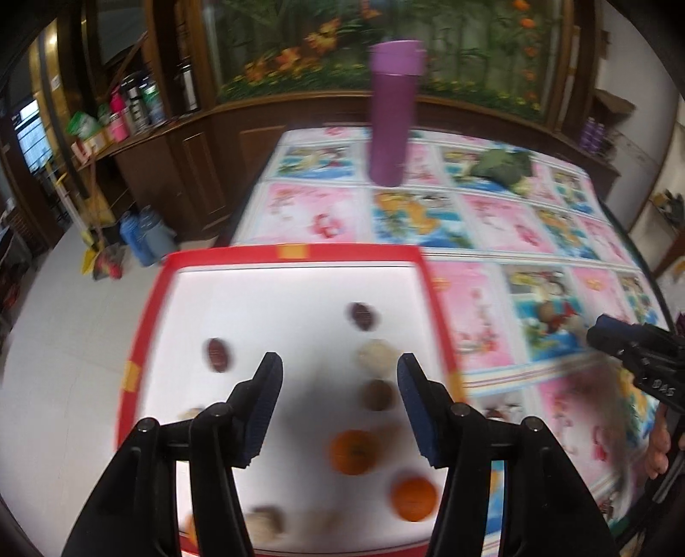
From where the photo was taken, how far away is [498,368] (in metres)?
0.20

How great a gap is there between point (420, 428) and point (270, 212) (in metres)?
0.30

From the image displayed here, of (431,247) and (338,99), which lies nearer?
(431,247)

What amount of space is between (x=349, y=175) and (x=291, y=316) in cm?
26.6

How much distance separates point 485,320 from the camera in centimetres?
22.6

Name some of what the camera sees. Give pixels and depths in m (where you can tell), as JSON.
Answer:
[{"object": "broom", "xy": [92, 240]}, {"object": "white tiled floor", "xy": [56, 334]}, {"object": "large fish tank", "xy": [471, 47]}, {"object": "fruit-print cloth", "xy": [492, 223], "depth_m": 0.314}]

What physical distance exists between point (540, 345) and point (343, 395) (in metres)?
0.20

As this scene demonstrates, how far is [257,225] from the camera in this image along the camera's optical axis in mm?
299

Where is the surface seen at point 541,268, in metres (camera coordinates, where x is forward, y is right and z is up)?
(0.264, 0.257, 0.028)

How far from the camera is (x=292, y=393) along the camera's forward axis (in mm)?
180

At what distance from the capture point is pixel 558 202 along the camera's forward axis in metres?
0.37

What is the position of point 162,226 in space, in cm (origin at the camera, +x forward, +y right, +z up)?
(116.4, -96.2, 34.0)

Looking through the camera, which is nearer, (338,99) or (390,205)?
(390,205)

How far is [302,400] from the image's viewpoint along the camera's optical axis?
177 mm

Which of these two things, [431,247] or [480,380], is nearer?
[480,380]

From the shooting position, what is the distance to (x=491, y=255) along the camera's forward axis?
0.28 metres

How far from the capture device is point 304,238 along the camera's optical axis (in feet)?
0.96

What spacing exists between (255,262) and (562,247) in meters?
0.42
